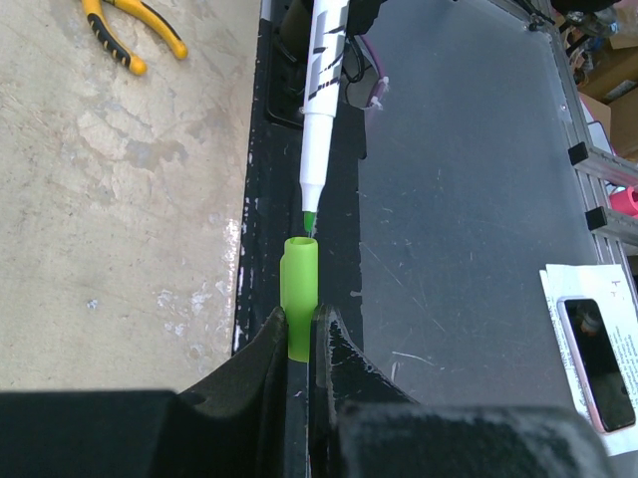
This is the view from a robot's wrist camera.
Is a green marker cap visible?
=> yes
Give the pixel coordinates of the phone.
=> (x=600, y=362)
Quick one: depth of the spot at (x=93, y=106)? A rough figure will do. Don't use digits.
=> thirty-four centimetres
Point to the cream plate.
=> cream plate not found
In this picture, how far from the camera is the spot at (x=54, y=277)? A rough figure will do. Don't use digits.
=> twenty-eight centimetres
